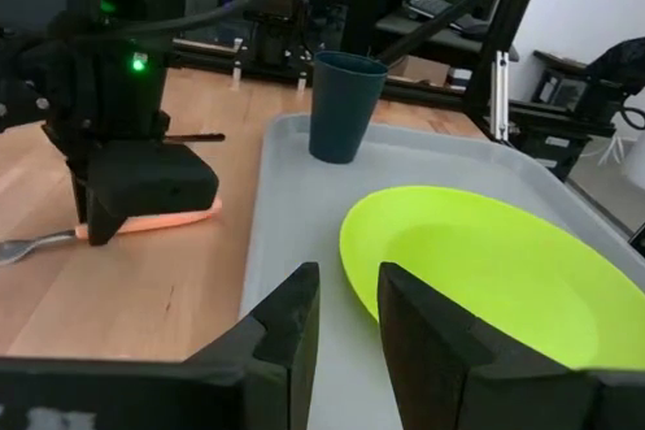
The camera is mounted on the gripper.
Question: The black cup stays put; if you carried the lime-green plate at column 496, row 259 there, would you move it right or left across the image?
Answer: Left

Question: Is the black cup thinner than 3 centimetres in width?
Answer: No

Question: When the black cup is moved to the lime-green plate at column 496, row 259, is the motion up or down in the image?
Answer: Down

